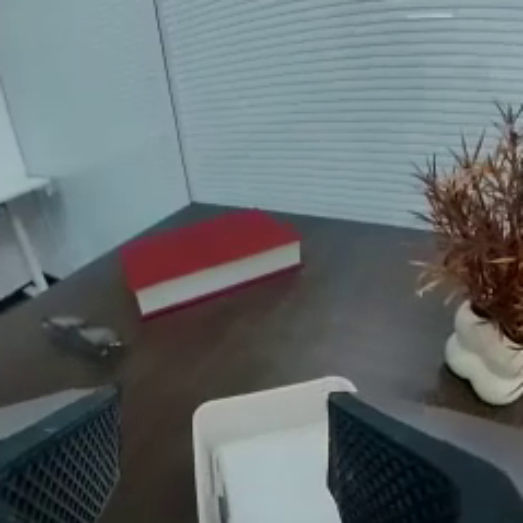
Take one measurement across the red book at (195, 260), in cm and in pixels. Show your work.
Physical span ≈ 26.7 cm
Edge pixels: (129, 282), (292, 230)
Span in pixels = sqrt((292 - 129)^2 + (282 - 230)^2) = 171 px
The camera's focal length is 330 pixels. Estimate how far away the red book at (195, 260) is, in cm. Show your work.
Distance = focal length * physical span / span in pixels = 330 * 26.7 / 171 = 51.5 cm
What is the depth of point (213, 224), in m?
0.60
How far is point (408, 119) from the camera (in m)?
0.58
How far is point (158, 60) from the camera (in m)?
0.85
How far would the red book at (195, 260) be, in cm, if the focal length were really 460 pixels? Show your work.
Distance = focal length * physical span / span in pixels = 460 * 26.7 / 171 = 71.8 cm
